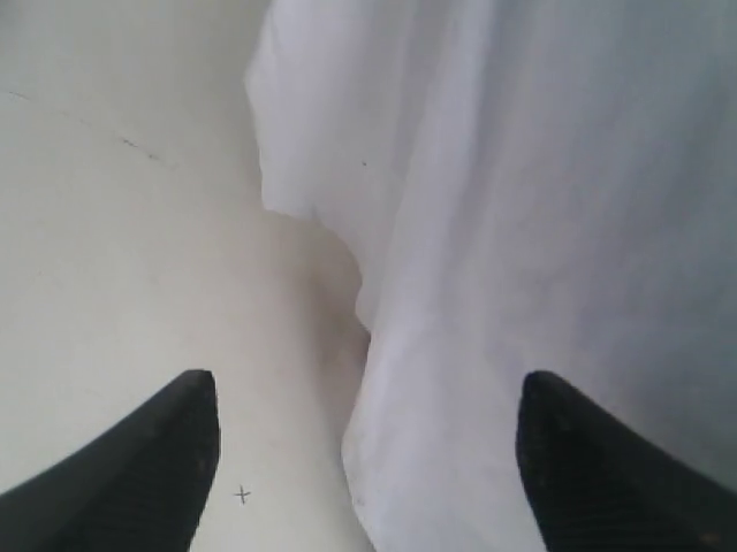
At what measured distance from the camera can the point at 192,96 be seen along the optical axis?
56.1cm

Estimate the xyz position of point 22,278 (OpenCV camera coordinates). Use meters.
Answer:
(-0.233, 0.017, 0.388)

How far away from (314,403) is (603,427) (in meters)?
0.289

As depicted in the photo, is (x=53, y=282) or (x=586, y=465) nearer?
(x=586, y=465)

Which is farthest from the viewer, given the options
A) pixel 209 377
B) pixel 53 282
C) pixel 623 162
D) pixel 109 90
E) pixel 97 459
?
pixel 109 90

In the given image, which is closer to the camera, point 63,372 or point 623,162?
point 623,162

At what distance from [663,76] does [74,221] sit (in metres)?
0.415

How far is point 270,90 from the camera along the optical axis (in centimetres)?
31.2

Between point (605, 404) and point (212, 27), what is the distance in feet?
2.046

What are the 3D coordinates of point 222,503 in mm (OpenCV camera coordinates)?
(-79, 137, 315)

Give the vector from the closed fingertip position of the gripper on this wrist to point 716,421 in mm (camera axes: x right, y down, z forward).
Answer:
(82, 7, 13)

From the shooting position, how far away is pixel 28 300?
0.378 metres

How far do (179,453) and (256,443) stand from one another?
0.846 ft

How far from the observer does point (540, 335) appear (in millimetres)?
185

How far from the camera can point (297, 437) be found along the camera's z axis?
346 millimetres

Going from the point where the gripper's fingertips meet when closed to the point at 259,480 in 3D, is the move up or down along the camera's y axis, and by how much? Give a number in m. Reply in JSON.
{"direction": "down", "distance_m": 0.097}

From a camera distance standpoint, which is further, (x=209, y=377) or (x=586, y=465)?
(x=209, y=377)

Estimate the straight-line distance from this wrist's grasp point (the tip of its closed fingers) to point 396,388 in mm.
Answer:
145

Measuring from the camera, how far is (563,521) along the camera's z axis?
9.8 cm

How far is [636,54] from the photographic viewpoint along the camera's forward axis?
137 mm

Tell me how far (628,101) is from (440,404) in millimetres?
149

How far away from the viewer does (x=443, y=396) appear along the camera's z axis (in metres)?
0.240

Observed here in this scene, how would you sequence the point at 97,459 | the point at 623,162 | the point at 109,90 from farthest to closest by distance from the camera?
the point at 109,90 > the point at 623,162 > the point at 97,459

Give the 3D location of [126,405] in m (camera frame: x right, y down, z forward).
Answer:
(-0.144, 0.091, 0.342)

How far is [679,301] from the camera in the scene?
0.138 m

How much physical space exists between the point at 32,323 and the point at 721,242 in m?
0.382

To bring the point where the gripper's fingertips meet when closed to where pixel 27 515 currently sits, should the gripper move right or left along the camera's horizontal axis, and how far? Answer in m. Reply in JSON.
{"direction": "left", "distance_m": 0.039}
